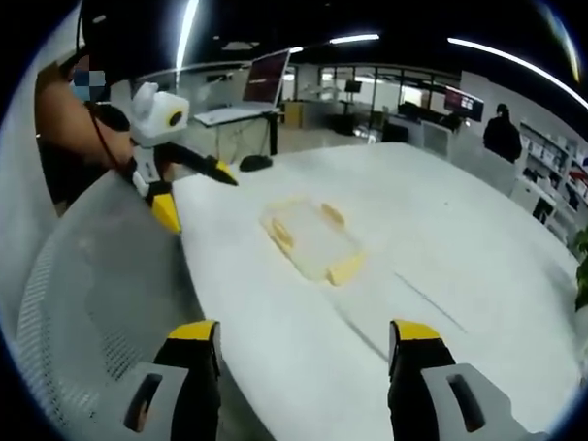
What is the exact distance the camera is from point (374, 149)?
0.824 metres

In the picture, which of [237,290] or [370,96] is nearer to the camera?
[237,290]

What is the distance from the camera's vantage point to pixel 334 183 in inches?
19.67

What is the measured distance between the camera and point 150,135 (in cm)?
19.6

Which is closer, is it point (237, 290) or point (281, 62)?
point (237, 290)

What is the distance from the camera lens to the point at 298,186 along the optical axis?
18.87 inches

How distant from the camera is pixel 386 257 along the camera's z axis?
29.1 cm

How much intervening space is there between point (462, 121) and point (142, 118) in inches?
106.37

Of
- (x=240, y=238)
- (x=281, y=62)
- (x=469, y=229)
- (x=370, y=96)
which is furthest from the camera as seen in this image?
(x=370, y=96)

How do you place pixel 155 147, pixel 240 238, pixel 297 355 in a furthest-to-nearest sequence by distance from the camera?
pixel 240 238
pixel 155 147
pixel 297 355

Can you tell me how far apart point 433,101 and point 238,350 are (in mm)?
5227

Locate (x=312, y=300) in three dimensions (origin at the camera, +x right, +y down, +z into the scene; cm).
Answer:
(2.2, 9.6, 23.2)

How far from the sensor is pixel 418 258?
0.287 meters

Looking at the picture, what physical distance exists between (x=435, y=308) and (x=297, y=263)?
0.672 ft

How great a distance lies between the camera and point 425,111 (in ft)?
11.430

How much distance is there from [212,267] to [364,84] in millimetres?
5460

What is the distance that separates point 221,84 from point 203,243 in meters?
5.558

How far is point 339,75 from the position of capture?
4292 mm

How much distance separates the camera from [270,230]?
0.339 metres

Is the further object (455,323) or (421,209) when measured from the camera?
(421,209)

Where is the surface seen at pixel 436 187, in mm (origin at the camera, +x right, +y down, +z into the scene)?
(449, -108, 534)

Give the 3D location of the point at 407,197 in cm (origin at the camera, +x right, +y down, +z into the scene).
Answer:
(28.4, -6.1, 46.1)

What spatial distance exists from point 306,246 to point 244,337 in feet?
0.537
